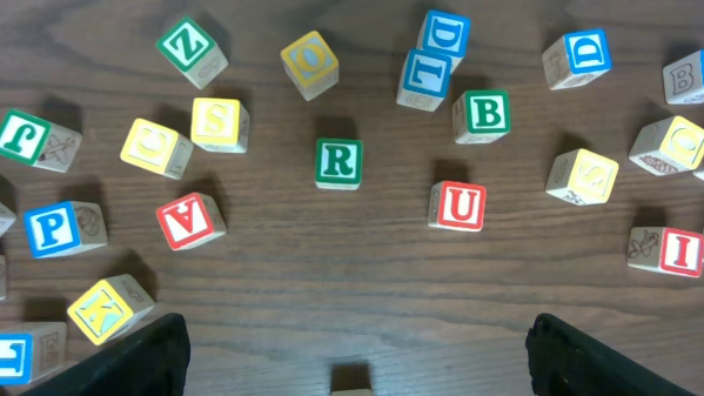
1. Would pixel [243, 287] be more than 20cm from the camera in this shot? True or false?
true
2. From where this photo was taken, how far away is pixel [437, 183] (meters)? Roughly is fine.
0.26m
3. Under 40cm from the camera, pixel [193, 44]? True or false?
true
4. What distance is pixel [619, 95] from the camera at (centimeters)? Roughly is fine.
29cm
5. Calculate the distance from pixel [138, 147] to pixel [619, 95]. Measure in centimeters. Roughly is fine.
35cm
